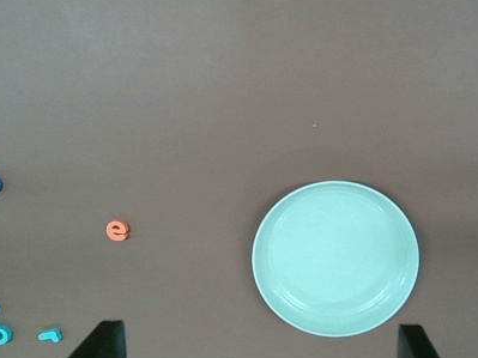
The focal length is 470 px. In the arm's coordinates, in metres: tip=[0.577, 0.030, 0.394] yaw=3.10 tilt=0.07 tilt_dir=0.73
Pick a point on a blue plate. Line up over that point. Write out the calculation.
Blue plate: pixel (334, 262)
Spot straight below the gripper: (301, 161)
Gap right in the image ≈ 0.040 m
Gap up in the image ≈ -0.127 m
Image right, in the arm's axes = (cos(yaw), sin(yaw)) = (cos(3.10), sin(3.10)) = (-0.999, 0.042)
Image up, in the arm's axes = (-sin(yaw), cos(yaw)) = (-0.042, -0.999)
Move = gap right · image right + gap up · image up = 0.040 · (-0.999, 0.042) + (-0.127) · (-0.042, -0.999) = (-0.035, 0.129) m
Target = tip + move = (0.577, 0.030) + (-0.035, 0.129) = (0.542, 0.159) m
Length of the move = √((-0.035)² + 0.129²) = 0.134 m
Already lined up (within 0.02 m)? 0.134 ≥ 0.02, so no
